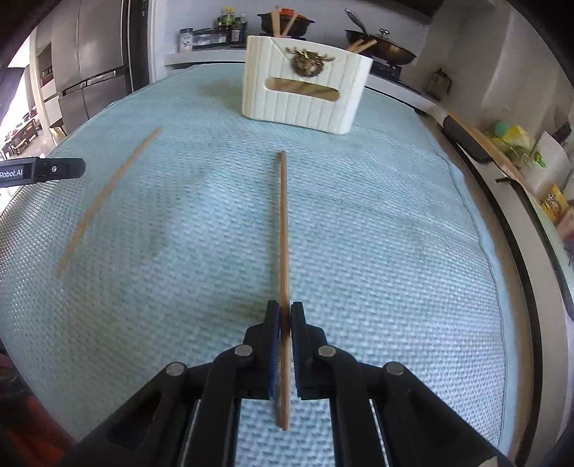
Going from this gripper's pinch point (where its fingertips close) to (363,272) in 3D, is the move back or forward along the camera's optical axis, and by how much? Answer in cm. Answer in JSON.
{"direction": "forward", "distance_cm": 2.6}

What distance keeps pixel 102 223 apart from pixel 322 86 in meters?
0.29

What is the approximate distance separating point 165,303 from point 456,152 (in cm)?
65.2

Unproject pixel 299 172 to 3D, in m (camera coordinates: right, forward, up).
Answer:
(0.016, 0.207, 0.074)

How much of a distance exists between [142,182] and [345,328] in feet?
0.71

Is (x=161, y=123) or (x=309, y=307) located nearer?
(x=309, y=307)

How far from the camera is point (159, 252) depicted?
13.8 cm

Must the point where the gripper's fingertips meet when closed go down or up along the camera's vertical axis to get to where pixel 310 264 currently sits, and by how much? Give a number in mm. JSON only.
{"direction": "up", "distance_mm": 25}

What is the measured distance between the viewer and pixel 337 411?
1.97 inches

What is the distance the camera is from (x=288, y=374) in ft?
0.35

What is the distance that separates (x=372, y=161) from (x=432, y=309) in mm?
195

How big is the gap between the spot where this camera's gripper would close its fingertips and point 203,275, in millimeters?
56

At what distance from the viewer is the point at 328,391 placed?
66 millimetres

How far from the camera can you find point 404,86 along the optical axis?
56.3 cm

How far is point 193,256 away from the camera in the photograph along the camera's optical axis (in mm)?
142

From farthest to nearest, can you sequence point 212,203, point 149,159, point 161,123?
1. point 161,123
2. point 149,159
3. point 212,203

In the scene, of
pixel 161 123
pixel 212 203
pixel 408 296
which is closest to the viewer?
pixel 408 296

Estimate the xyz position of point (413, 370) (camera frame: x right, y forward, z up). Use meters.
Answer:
(0.089, 0.114, -0.083)

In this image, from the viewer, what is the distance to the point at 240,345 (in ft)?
0.26

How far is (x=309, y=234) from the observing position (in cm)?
16.6

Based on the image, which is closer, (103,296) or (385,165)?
(103,296)

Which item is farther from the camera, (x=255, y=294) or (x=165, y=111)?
(x=165, y=111)

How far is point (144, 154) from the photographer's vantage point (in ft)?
0.67

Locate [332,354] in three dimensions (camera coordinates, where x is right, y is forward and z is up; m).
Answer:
(0.019, 0.077, -0.041)

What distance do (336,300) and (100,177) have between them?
0.27m

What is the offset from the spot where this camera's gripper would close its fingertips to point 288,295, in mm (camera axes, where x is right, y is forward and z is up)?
(2, 0, 8)

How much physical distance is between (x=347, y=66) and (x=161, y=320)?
31.3cm
